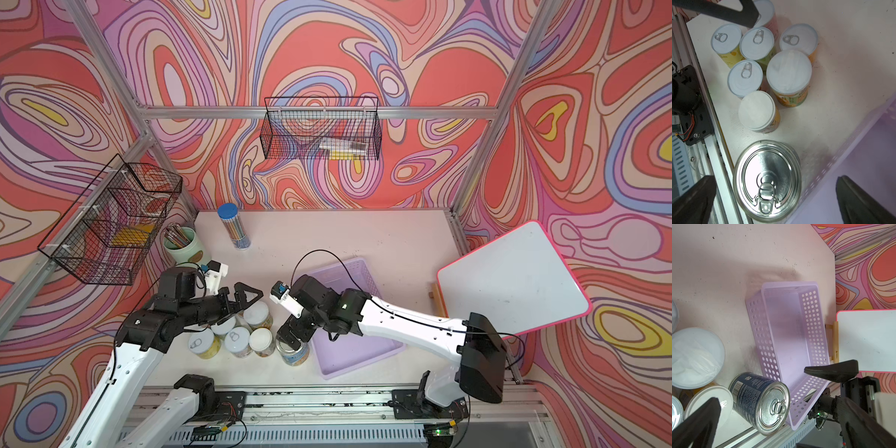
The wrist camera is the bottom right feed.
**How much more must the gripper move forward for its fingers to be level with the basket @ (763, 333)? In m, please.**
0.195

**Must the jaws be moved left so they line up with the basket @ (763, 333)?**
yes

